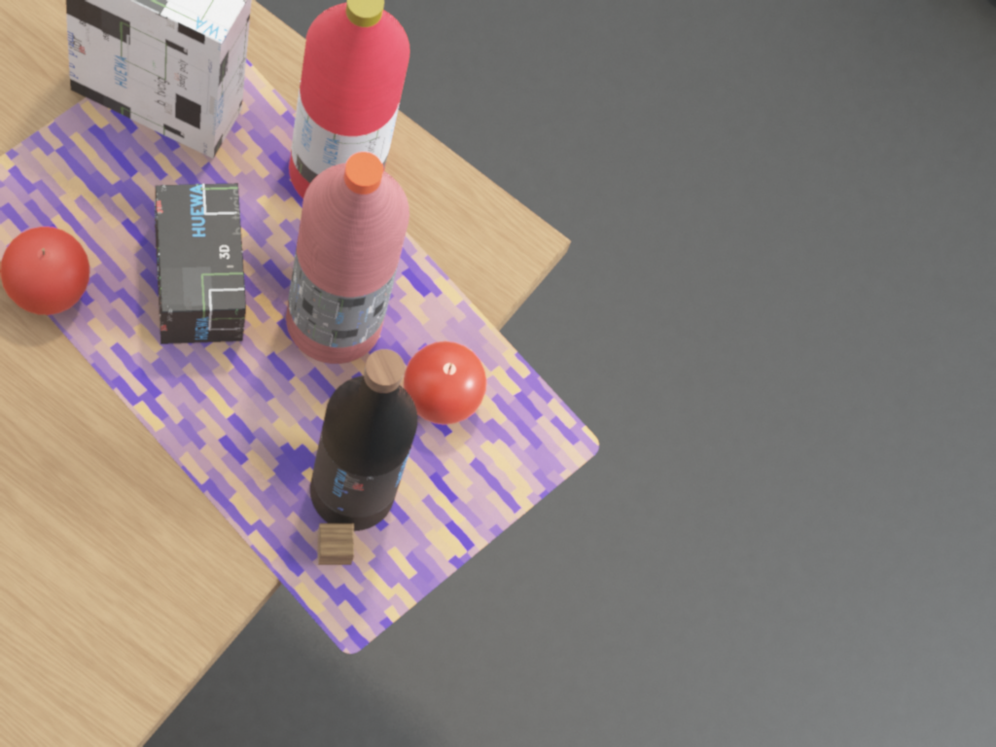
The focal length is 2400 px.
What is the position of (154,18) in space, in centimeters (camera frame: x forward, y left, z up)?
(203.0, 29.1, 30.0)

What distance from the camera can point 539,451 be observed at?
7.086 feet

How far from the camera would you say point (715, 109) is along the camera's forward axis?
10.738 feet

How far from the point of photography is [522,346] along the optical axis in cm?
310.6

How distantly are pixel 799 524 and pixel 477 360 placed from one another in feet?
3.446

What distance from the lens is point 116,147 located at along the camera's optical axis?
2210 mm

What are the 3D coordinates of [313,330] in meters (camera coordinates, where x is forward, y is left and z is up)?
(2.104, 0.162, 0.038)

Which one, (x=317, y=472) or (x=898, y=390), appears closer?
(x=317, y=472)

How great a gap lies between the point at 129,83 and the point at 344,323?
0.307 meters

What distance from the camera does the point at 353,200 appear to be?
1910mm

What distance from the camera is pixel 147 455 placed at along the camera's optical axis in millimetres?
2108

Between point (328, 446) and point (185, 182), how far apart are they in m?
0.373

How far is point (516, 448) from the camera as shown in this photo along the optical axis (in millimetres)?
2158

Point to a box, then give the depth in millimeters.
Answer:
(199, 263), 2098 millimeters

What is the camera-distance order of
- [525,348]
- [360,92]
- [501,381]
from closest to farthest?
1. [360,92]
2. [501,381]
3. [525,348]

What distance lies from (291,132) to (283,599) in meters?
0.864

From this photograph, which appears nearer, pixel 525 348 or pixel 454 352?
pixel 454 352

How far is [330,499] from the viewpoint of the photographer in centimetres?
205.1
